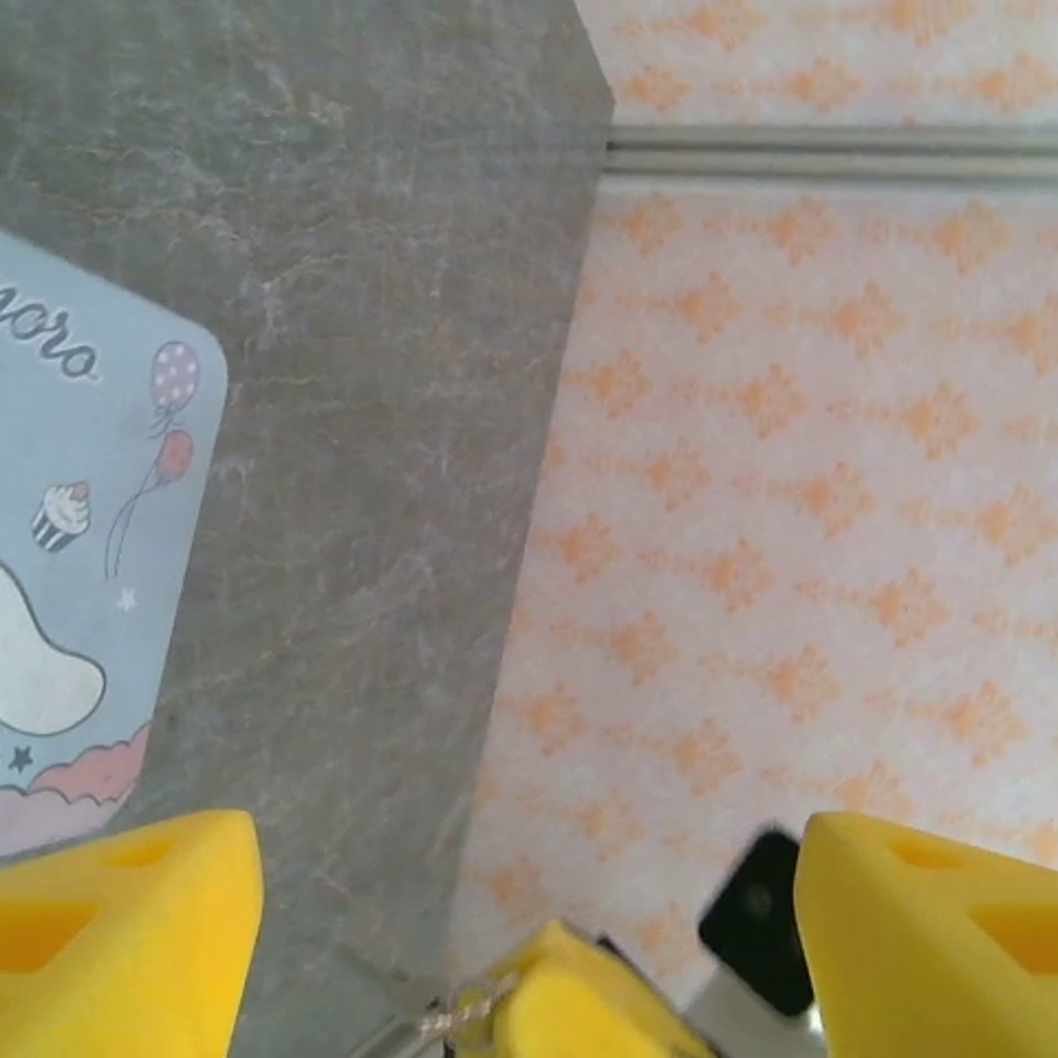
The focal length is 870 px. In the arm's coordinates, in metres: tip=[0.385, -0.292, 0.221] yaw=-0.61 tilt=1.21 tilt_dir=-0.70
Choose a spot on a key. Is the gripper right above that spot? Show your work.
Key: pixel (457, 1012)
Spot straight below the gripper: left of the image
Error right in the image ≈ 0.034 m
Error up in the image ≈ -0.104 m
Image right, in the arm's axes = (cos(yaw), sin(yaw)) = (cos(-0.61), sin(-0.61)) = (0.820, -0.573)
Image up, in the arm's axes = (-sin(yaw), cos(yaw)) = (0.573, 0.820)
Move = error right × image right + error up × image up = 0.034 × (0.820, -0.573) + (-0.104) × (0.573, 0.820) = (-0.032, -0.105) m
Target = tip + move = (0.385, -0.292) + (-0.032, -0.105) = (0.353, -0.397) m
Length of the move = √((-0.032)² + (-0.105)²) = 0.110 m
Lined up (within 0.02 m)? 0.110 ≥ 0.02, so no
